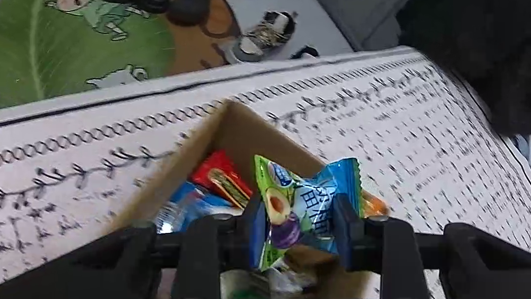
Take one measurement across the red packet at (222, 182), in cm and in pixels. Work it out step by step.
Physical size: about 2.8 cm
Opposite edges: (216, 194), (233, 165)
Size in pixels = sqrt((233 - 216)^2 + (194 - 165)^2) = 34 px
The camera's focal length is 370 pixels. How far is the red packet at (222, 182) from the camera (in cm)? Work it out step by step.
Depth = focal length * physical size / size in pixels = 370 * 2.8 / 34 = 30.5 cm
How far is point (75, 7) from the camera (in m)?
0.877
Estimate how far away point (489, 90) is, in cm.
60.9
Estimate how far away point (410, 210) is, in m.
0.407
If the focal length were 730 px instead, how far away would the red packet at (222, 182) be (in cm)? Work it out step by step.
Depth = focal length * physical size / size in pixels = 730 * 2.8 / 34 = 60.1 cm
